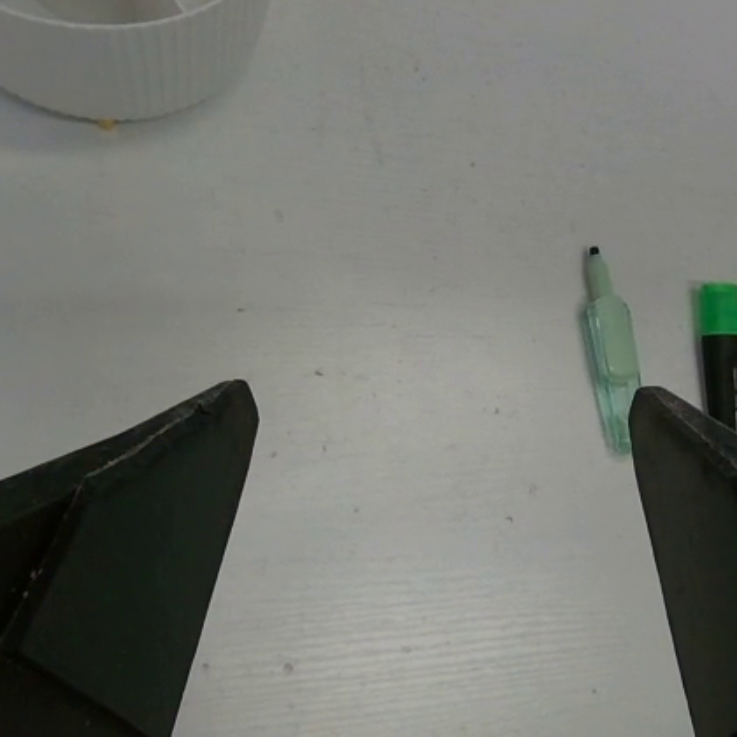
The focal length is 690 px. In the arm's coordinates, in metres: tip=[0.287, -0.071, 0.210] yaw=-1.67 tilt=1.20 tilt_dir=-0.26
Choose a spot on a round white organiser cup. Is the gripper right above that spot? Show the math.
Round white organiser cup: pixel (104, 7)
Where the gripper would land: (298, 462)
Offset right in the image: about -0.102 m
Offset up in the image: about 0.181 m
Image right, in the arm's axes = (cos(yaw), sin(yaw)) = (cos(-1.67), sin(-1.67)) = (-0.099, -0.995)
Image up, in the arm's axes = (-sin(yaw), cos(yaw)) = (0.995, -0.099)
Move = offset right * image right + offset up * image up = -0.102 * (-0.099, -0.995) + 0.181 * (0.995, -0.099) = (0.190, 0.084) m
Target = tip + move = (0.287, -0.071) + (0.190, 0.084) = (0.477, 0.013) m
Distance to move = sqrt(0.190^2 + 0.084^2) = 0.208 m
Lined up (within 0.02 m)? 0.208 >= 0.02, so no
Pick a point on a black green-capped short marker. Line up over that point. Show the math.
Black green-capped short marker: pixel (720, 311)
Where the gripper would land: (298, 462)
Offset right in the image: about 0.239 m
Offset up in the image: about 0.096 m
Image right, in the arm's axes = (cos(yaw), sin(yaw)) = (cos(-1.67), sin(-1.67)) = (-0.099, -0.995)
Image up, in the arm's axes = (-sin(yaw), cos(yaw)) = (0.995, -0.099)
Move = offset right * image right + offset up * image up = 0.239 * (-0.099, -0.995) + 0.096 * (0.995, -0.099) = (0.072, -0.247) m
Target = tip + move = (0.287, -0.071) + (0.072, -0.247) = (0.359, -0.318) m
Distance to move = sqrt(0.072^2 + (-0.247)^2) = 0.257 m
Lined up to begin with (within 0.02 m)? 0.257 >= 0.02, so no
